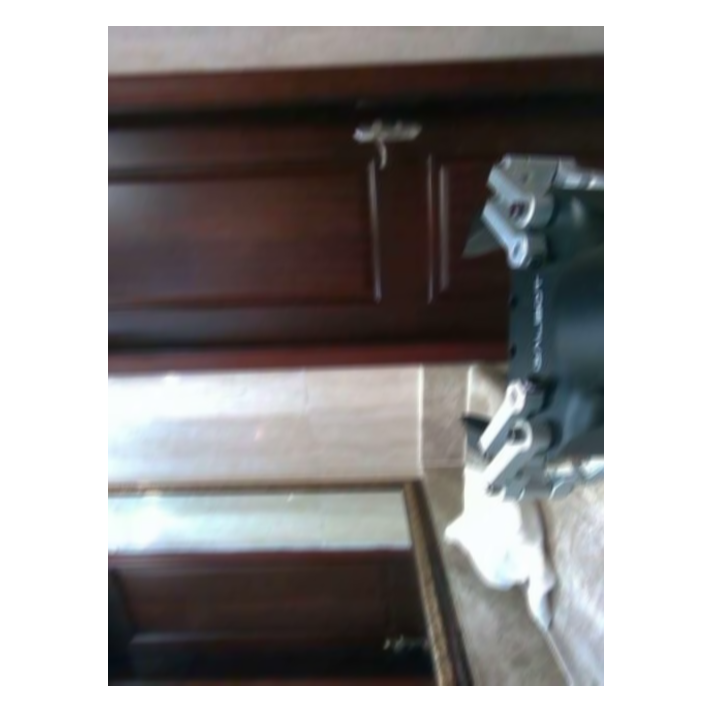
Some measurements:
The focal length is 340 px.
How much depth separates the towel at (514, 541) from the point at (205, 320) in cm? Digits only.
50.7
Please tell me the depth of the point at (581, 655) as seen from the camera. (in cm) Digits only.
55.4
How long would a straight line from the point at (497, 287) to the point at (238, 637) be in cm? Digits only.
171.3
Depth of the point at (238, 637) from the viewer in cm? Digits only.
150.0
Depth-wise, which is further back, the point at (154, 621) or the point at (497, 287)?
point at (154, 621)
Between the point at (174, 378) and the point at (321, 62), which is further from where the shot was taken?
point at (174, 378)
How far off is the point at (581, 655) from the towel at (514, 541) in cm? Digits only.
17.0
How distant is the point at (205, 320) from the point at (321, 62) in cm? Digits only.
77.6
